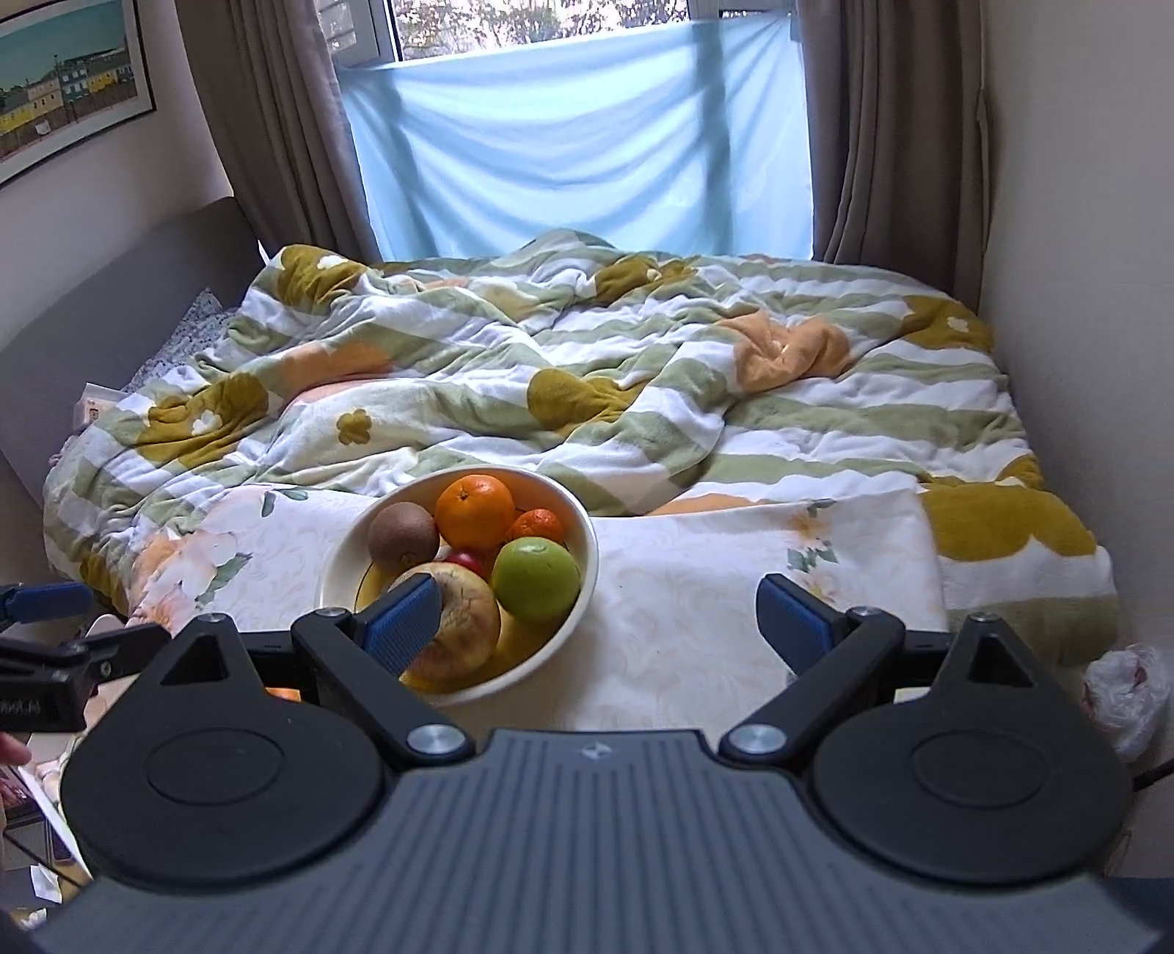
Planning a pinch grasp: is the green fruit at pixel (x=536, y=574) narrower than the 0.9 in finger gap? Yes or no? no
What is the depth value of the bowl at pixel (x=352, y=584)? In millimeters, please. 360 mm
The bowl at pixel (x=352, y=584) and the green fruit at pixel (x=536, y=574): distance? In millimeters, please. 153 mm
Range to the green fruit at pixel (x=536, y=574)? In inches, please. 12.1 in
